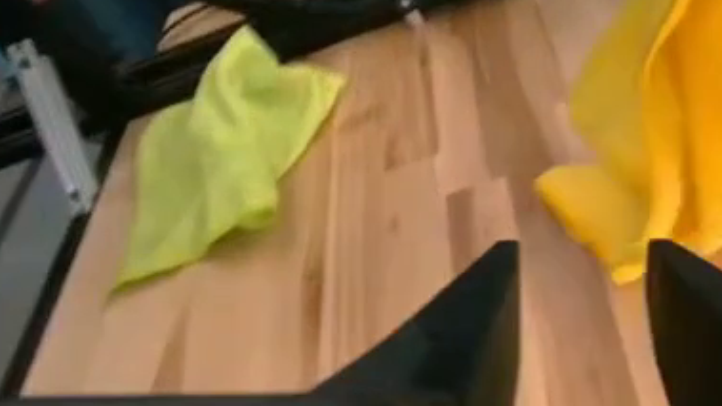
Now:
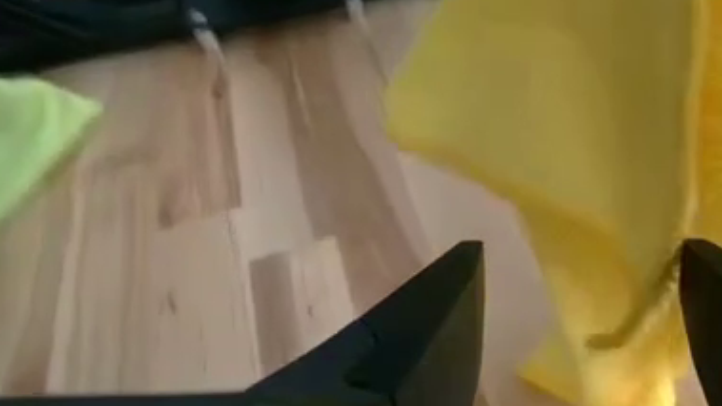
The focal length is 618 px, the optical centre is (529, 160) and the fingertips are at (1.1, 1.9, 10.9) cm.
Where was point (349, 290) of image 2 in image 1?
[514, 217]
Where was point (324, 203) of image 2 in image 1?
[497, 149]
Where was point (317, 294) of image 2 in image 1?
[491, 219]
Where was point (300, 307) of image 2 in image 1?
[479, 229]
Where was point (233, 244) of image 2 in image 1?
[434, 182]
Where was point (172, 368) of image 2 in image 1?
[395, 272]
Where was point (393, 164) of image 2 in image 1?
[550, 112]
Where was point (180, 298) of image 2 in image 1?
[400, 222]
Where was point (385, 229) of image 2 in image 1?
[543, 169]
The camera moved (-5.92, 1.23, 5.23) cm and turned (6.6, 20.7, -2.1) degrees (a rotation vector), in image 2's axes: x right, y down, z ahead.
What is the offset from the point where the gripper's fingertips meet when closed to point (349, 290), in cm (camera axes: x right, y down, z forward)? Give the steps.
Same point in image 1: (514, 217)
Lens distortion: small
Corrected for the turn = (514, 217) rotated by (-6.6, -20.7, 2.1) degrees = (272, 293)
Parallax in x = 272 − 349 = -77 px
Pixels from centre = 272 − 529 = -257 px
Depth = (focal length × move right − pixels from centre × move ahead) / parallax = (618 × (-5.92) − (-257) × 5.23) / (-77) = (-3658.56 − (-1344.11)) / (-77) = -2314.45 / (-77) = 30.1 cm
Right of the camera = (x − centre x) × depth / focal length = (349 − 529) × 30.1 / 618 = -8.8 cm
Down from the camera = (y − centre y) × depth / focal length = (290 − 160) × 30.1 / 618 = 6.3 cm
Offset = (right, down, depth) − fingertips = (-8.8, 6.3, 30.1) − (1.1, 1.9, 10.9) = (-9.9, 4.4, 19.2) cm
Between the fingers? no
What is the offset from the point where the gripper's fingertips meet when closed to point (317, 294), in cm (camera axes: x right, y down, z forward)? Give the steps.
Same point in image 1: (491, 219)
Lens distortion: small
Corrected for the turn = (491, 219) rotated by (-6.6, -20.7, 2.1) degrees = (244, 296)
Parallax in x = 244 − 317 = -73 px
Pixels from centre = 244 − 529 = -285 px
Depth = (focal length × move right − pixels from centre × move ahead) / parallax = (618 × (-5.92) − (-285) × 5.23) / (-73) = (-3658.56 − (-1490.55)) / (-73) = -2168.01 / (-73) = 29.7 cm
Right of the camera = (x − centre x) × depth / focal length = (317 − 529) × 29.7 / 618 = -10.2 cm
Down from the camera = (y − centre y) × depth / focal length = (294 − 160) × 29.7 / 618 = 6.4 cm
Offset = (right, down, depth) − fingertips = (-10.2, 6.4, 29.7) − (1.1, 1.9, 10.9) = (-11.3, 4.5, 18.8) cm
Between the fingers? no
